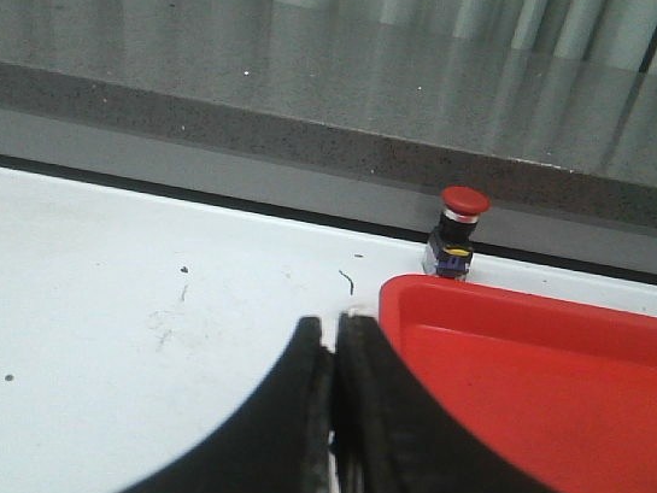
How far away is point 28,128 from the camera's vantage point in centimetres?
53.4

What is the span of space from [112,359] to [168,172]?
0.232 meters

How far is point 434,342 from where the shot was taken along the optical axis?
417mm

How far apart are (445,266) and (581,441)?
0.548ft

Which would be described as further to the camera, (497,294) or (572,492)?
(497,294)

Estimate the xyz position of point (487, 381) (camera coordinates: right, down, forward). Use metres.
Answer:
(0.104, 0.088, 0.390)

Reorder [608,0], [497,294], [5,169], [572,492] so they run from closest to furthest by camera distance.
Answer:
[572,492] < [497,294] < [5,169] < [608,0]

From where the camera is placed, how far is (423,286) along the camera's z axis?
1.392ft

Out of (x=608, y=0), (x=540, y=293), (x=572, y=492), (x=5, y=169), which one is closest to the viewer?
(x=572, y=492)

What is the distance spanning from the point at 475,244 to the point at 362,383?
48.8cm

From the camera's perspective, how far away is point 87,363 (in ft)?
1.148

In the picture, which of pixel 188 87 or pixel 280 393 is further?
pixel 188 87

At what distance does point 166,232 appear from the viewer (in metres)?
0.492

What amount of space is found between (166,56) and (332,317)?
0.348 meters

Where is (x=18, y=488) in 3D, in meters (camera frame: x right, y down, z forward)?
(-0.140, 0.109, 0.277)

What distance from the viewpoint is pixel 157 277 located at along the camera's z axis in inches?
17.06

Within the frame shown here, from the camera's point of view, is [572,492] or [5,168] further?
[5,168]

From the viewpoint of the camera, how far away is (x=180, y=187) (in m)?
0.552

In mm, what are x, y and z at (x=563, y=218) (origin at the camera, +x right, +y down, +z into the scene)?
(212, -25, 531)

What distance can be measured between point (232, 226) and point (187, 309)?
5.01 inches

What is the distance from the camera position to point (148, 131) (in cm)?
51.9

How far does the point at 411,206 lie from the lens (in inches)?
21.27

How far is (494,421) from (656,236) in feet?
0.937
